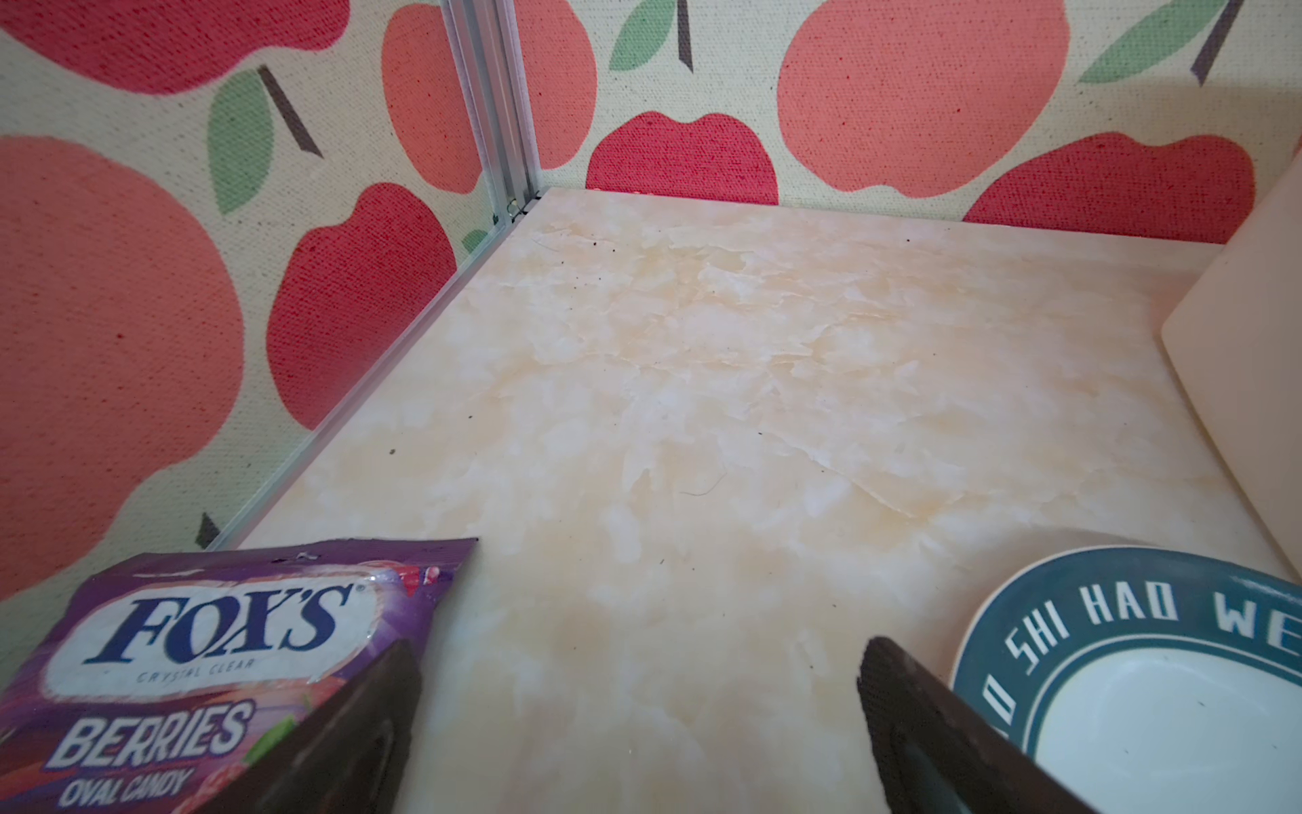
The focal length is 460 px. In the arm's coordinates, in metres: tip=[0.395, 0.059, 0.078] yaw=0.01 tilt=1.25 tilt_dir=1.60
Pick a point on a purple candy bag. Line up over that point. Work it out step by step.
Purple candy bag: pixel (196, 651)
Where the gripper would land: (650, 737)
Error right in the picture: about -0.138 m
Error up in the picture: about 0.019 m
Picture right, in the arm's axes = (cos(yaw), sin(yaw)) = (cos(0.01), sin(0.01)) = (1.000, 0.010)
Picture up, in the arm's axes = (-sin(yaw), cos(yaw)) = (-0.010, 1.000)
Move = error right * picture right + error up * picture up = -0.138 * (1.000, 0.010) + 0.019 * (-0.010, 1.000) = (-0.138, 0.018) m
Target = tip + move = (0.395, 0.059) + (-0.138, 0.018) = (0.257, 0.077) m
Length of the move = sqrt((-0.138)^2 + 0.018^2) = 0.139 m
Lined up already (within 0.02 m)? 0.139 >= 0.02, so no
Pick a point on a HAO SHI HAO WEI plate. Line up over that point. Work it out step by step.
HAO SHI HAO WEI plate: pixel (1132, 654)
Where the gripper would land: (650, 737)
Error right in the picture: about 0.163 m
Error up in the picture: about 0.019 m
Picture right, in the arm's axes = (cos(yaw), sin(yaw)) = (cos(0.01), sin(0.01)) = (1.000, 0.010)
Picture up, in the arm's axes = (-sin(yaw), cos(yaw)) = (-0.010, 1.000)
Move = error right * picture right + error up * picture up = 0.163 * (1.000, 0.010) + 0.019 * (-0.010, 1.000) = (0.163, 0.021) m
Target = tip + move = (0.395, 0.059) + (0.163, 0.021) = (0.558, 0.080) m
Length of the move = sqrt(0.163^2 + 0.021^2) = 0.164 m
Lined up already (within 0.02 m)? 0.164 >= 0.02, so no
